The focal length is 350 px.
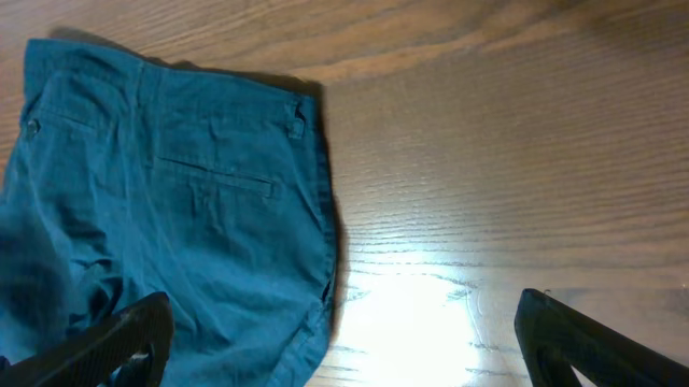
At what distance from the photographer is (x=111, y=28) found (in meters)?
0.39

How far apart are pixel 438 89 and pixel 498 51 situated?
48mm

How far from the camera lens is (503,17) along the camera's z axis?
0.25m

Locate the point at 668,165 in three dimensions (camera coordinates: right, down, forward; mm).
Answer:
(210, -17, 222)

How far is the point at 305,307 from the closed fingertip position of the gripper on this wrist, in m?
0.24

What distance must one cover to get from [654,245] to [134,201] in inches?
18.47

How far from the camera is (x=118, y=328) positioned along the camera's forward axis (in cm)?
7.5

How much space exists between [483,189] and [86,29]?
1.540 ft

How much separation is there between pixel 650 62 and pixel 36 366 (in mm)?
315

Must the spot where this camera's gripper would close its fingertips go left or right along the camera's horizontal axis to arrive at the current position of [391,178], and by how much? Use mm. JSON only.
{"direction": "right", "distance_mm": 42}

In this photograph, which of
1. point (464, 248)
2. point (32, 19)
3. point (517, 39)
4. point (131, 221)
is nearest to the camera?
point (517, 39)

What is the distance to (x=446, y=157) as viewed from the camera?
273 millimetres

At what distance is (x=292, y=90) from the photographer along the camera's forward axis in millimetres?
316

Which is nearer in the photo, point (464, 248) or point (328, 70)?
point (464, 248)

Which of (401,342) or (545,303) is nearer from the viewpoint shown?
(545,303)

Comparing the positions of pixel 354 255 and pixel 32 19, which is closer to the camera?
pixel 354 255

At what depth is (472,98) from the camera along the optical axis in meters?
0.26

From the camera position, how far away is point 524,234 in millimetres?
259

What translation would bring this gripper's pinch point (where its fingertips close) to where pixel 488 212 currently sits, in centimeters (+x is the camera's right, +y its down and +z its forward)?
(11.3, -1.9, 17.2)

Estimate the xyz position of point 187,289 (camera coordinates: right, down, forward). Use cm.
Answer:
(-16.2, 10.4, 36.8)

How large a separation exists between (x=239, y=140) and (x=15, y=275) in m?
0.38

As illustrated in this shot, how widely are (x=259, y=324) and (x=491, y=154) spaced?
26.3 centimetres

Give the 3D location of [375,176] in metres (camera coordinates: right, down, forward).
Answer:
(0.029, -0.013, 0.297)

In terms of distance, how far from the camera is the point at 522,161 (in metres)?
0.25

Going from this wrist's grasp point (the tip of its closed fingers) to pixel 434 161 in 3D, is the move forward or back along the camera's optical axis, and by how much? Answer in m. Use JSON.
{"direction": "forward", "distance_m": 0.183}

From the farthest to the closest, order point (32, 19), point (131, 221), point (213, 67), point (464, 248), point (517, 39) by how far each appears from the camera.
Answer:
point (32, 19) > point (131, 221) > point (213, 67) > point (464, 248) > point (517, 39)

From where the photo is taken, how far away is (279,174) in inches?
12.81
